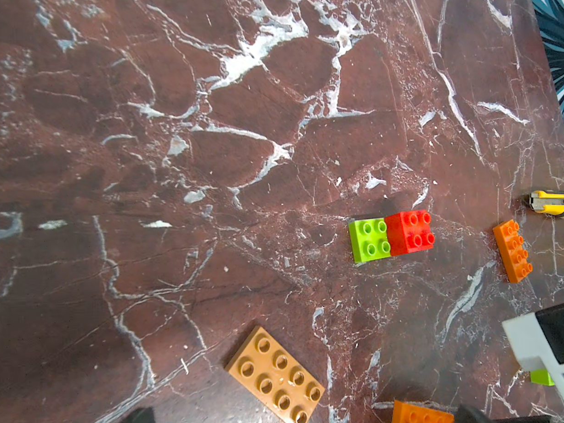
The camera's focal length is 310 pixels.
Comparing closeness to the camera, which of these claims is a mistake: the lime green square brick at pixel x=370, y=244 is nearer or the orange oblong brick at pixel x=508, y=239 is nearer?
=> The orange oblong brick is nearer.
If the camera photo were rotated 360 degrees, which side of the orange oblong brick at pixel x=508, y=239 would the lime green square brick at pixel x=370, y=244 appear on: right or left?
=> Left.
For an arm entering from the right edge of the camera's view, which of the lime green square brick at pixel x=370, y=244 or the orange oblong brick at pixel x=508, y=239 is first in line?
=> The orange oblong brick.
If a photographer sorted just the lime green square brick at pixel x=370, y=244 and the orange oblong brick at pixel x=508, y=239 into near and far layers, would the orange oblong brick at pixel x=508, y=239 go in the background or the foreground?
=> The background.
